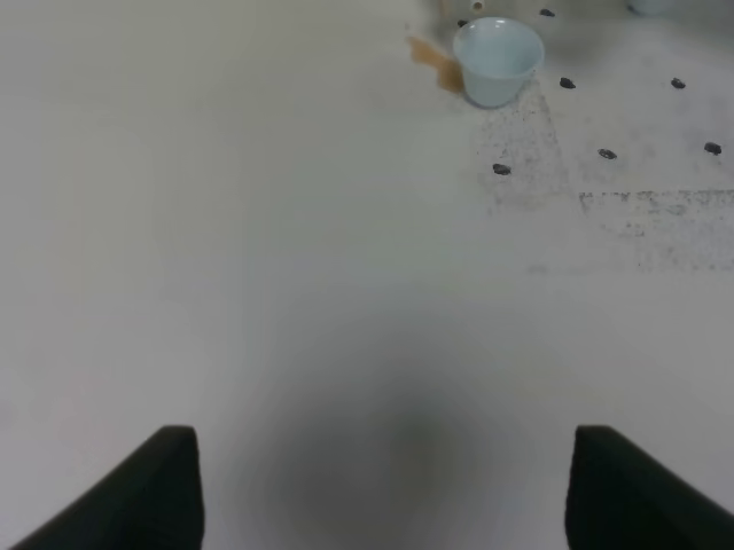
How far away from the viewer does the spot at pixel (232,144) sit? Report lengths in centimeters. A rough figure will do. About 45 centimeters from the camera.
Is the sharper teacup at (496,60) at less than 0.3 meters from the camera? no
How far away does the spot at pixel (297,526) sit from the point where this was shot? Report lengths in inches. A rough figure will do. Around 13 inches.
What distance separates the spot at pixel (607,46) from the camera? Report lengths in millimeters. 517 millimeters or so.
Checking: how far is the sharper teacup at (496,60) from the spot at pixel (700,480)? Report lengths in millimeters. Straight line: 290 millimeters.
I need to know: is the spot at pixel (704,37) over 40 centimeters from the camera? yes
